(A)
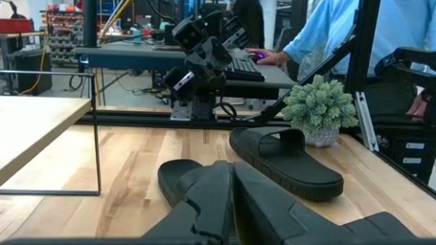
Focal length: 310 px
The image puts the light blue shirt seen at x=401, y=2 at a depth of 96.3 centimeters.
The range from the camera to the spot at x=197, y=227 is 6.0 centimeters.
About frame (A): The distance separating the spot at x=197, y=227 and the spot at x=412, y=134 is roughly 96.2 centimeters.
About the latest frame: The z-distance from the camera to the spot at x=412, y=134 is 86.4 centimeters.
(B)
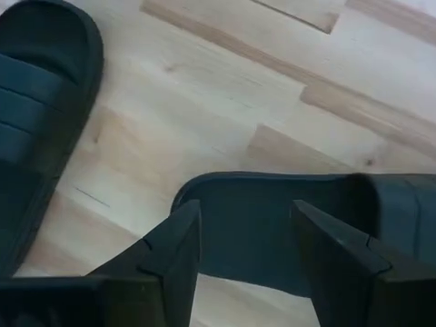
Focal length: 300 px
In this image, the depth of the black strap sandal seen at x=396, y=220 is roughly 18.2 centimeters.
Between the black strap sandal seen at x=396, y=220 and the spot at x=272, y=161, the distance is 10.0 centimeters.
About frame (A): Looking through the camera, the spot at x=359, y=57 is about 77.8 centimeters away.
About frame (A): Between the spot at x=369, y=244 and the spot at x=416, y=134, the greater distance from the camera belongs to the spot at x=416, y=134.
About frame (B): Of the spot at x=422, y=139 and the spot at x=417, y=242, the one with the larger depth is the spot at x=422, y=139.
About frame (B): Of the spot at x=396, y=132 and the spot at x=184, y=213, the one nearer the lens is the spot at x=184, y=213.
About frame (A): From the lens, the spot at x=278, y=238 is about 6.2 centimeters away.
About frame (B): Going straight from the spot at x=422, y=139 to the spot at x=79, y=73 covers 28.0 centimeters.
